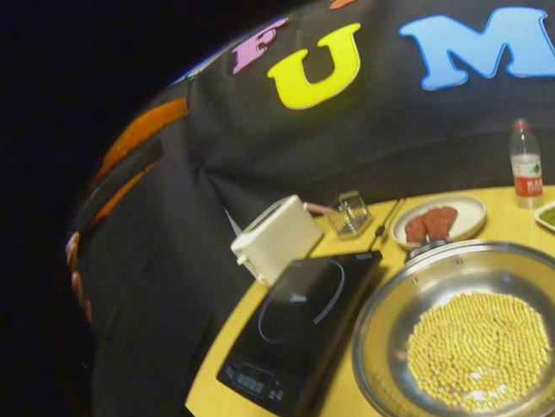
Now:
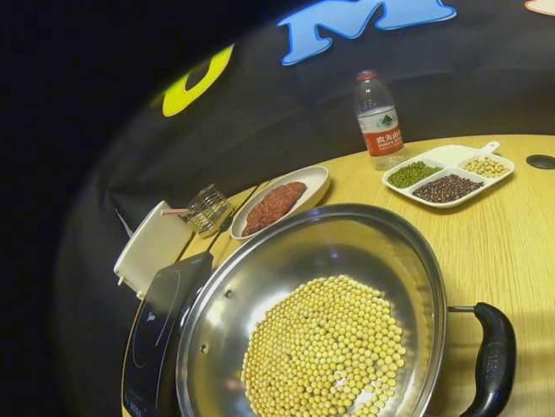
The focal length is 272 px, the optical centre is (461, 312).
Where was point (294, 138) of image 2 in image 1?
[436, 165]
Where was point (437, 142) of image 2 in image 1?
out of view
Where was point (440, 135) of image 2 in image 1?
out of view
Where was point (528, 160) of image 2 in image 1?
out of view
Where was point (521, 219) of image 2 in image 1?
out of view
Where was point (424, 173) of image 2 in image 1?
out of view
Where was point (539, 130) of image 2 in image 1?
out of view
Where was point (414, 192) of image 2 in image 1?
out of view
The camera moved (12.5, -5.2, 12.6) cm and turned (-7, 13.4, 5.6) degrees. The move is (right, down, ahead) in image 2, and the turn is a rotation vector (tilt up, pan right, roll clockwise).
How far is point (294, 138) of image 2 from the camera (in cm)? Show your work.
Same point in image 1: (436, 165)
Lens distortion: too large to triangulate
Depth by eye ≈ 39.8 cm
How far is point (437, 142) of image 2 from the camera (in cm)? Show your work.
Same point in image 1: out of view, so can't triangulate
Depth by eye ≈ 43.8 cm
